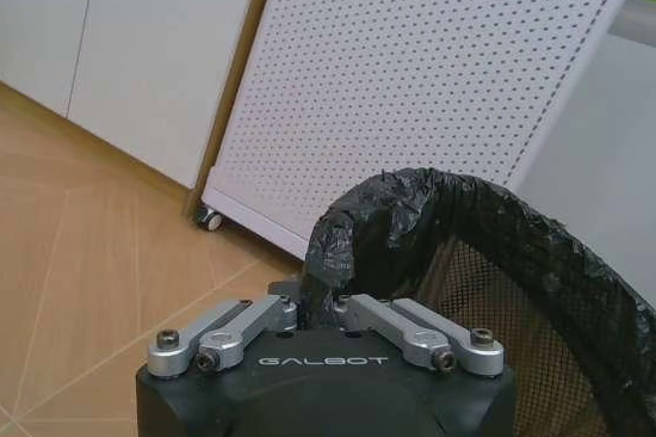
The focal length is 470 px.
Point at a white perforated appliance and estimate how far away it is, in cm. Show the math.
Pixel: (434, 19)
Endpoints: (267, 3), (565, 101)
Size in the image = √((565 − 267)² + (101 − 3)²) = 314 px
True size ≈ 54.0 cm
Depth = focal length × true size / size in the image = 470 × 54.0 / 314 = 80.8 cm
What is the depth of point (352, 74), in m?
0.843
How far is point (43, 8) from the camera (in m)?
1.124
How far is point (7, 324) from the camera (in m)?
0.631
